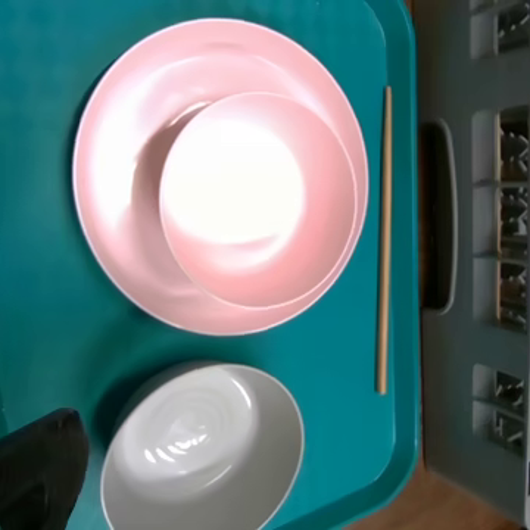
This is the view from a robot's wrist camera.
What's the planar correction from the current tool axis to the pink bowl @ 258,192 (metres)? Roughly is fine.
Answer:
To center the pink bowl @ 258,192 on the tool axis, the gripper moves 0.04 m to the left and 0.02 m down.
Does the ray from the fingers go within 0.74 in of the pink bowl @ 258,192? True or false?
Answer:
False
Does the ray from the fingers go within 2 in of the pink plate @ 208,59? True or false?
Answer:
False
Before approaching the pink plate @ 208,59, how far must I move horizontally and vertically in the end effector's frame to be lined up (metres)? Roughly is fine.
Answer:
Shift 0.06 m to the left and 0.06 m up.
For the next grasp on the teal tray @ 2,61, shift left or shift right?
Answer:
Going by the photo, left.
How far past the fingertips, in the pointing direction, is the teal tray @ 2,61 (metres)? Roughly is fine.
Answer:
0.19 m in the pointing direction.
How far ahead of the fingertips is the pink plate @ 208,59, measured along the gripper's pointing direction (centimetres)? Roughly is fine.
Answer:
Estimated 23 cm.
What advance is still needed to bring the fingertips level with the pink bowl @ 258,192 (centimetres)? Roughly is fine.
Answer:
The pink bowl @ 258,192 is 23 cm ahead.
